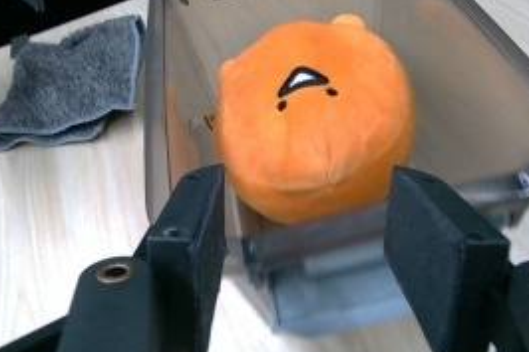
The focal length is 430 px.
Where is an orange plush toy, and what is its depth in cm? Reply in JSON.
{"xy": [315, 120], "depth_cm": 21.2}
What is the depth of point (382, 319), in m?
0.14
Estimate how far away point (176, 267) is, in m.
0.07
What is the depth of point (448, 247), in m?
0.07
